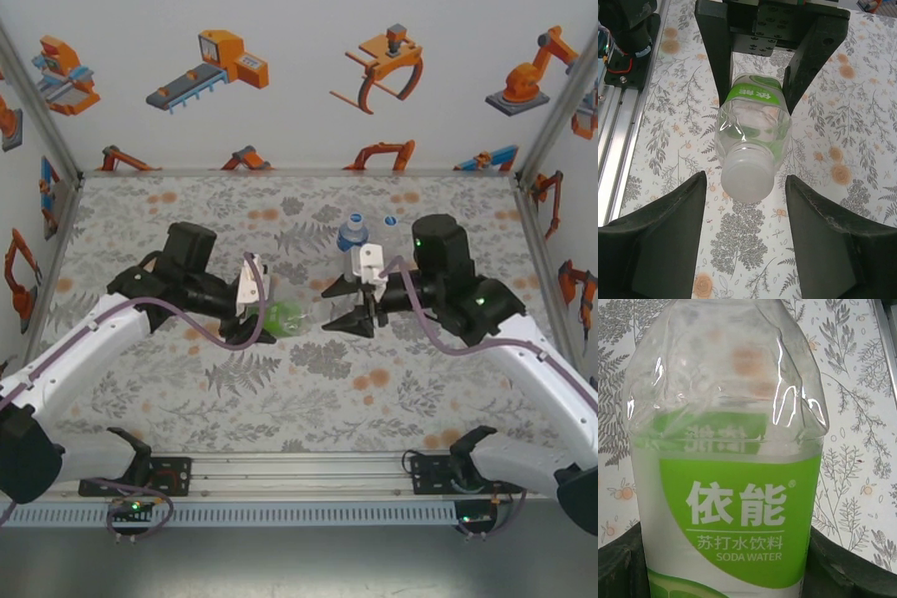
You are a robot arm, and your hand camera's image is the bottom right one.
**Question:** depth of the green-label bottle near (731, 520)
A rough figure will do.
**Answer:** 4 in

